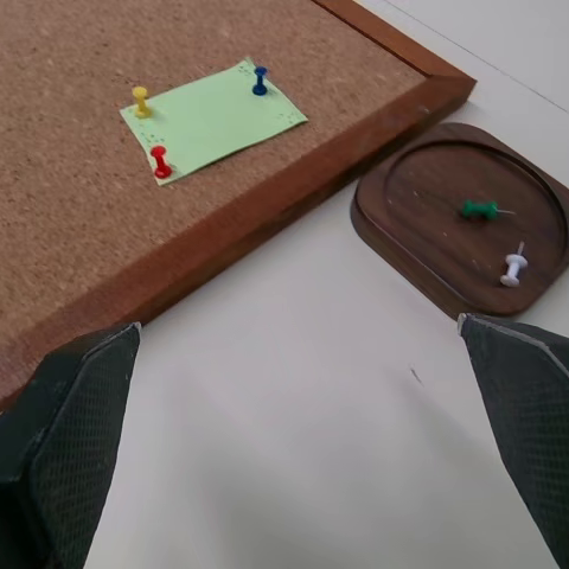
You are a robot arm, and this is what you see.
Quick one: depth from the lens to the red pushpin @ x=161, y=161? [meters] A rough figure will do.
about 0.20 m
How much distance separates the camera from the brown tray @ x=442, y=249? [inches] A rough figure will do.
about 8 in
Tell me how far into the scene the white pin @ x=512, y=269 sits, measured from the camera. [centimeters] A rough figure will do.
about 19 cm
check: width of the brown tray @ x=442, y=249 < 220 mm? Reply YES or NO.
YES
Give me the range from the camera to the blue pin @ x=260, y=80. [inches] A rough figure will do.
about 9 in
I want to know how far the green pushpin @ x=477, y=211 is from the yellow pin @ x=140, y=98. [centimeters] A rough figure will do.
about 16 cm
